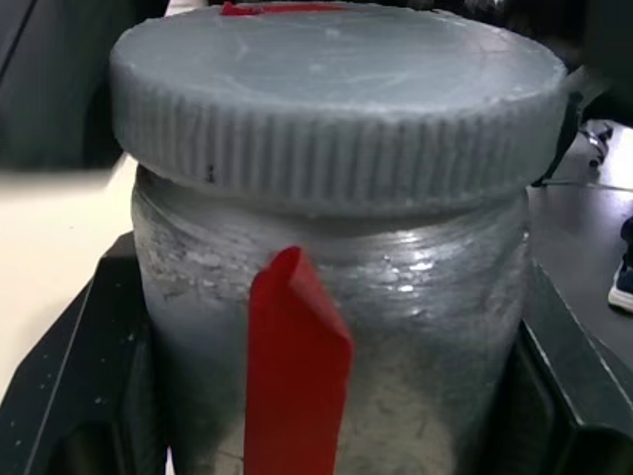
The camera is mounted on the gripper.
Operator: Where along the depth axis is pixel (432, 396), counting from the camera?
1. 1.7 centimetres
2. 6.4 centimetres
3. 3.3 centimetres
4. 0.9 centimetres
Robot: 2. 6.4 centimetres
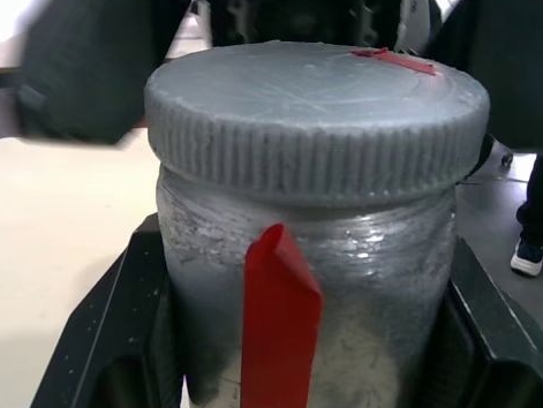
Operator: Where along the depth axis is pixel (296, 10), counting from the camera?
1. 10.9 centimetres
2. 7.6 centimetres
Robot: 1. 10.9 centimetres
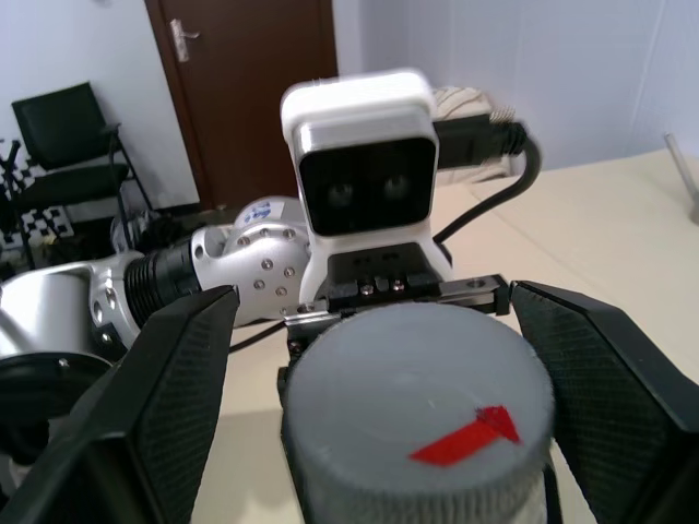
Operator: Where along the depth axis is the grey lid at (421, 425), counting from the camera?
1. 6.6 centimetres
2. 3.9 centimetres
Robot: 1. 6.6 centimetres
